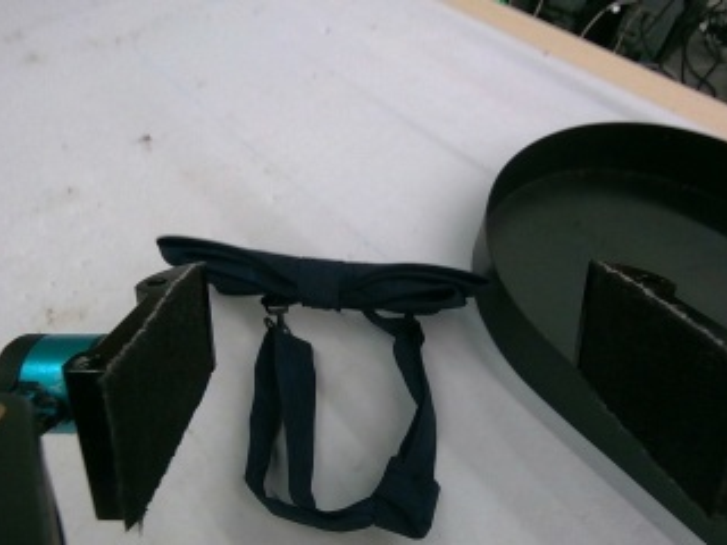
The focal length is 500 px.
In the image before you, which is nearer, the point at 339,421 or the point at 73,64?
the point at 339,421

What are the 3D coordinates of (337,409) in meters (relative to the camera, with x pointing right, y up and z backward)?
(-0.010, -0.051, -0.181)

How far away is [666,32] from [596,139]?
156.7cm

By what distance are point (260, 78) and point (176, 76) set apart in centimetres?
5.4

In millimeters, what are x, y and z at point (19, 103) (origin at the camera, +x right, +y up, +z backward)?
(-208, 102, -287)

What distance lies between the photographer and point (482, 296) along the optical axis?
20.2cm

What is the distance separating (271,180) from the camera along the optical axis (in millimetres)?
252

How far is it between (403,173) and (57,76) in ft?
0.766

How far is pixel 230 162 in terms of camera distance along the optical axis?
260 millimetres

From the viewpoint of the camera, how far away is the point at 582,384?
164mm

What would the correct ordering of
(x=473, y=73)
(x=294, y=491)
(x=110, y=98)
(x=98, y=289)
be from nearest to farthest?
(x=294, y=491) < (x=98, y=289) < (x=110, y=98) < (x=473, y=73)

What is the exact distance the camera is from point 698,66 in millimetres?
1618

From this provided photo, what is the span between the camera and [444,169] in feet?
0.860

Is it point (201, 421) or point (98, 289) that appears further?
point (98, 289)

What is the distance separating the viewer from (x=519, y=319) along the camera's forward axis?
0.177m

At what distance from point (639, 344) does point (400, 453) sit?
99 mm

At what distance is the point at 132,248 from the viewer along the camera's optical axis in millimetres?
223
